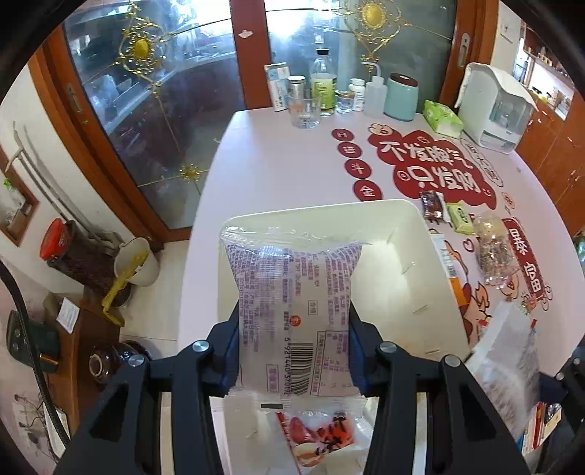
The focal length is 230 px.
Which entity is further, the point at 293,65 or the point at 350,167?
the point at 293,65

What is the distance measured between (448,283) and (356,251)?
0.528 feet

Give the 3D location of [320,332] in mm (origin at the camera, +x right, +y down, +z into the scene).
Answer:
(13, 37, 92)

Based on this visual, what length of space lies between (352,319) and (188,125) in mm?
836

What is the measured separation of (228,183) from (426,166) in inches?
17.20

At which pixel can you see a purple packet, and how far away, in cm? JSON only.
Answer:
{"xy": [294, 311], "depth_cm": 9.3}

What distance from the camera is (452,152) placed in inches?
18.17

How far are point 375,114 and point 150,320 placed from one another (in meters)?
1.337

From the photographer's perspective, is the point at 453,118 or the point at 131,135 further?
the point at 131,135

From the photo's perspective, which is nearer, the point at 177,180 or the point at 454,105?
the point at 454,105

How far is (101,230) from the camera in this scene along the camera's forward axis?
37.25 inches

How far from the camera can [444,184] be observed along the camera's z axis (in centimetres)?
39.2

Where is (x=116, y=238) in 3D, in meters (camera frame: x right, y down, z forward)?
(-1.002, -0.052, 1.008)

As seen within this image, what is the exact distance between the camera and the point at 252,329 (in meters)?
0.091

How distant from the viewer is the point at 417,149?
0.458 m

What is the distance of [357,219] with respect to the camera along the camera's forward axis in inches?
10.82

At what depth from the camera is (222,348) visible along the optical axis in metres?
0.078

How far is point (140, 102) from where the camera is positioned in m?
0.527
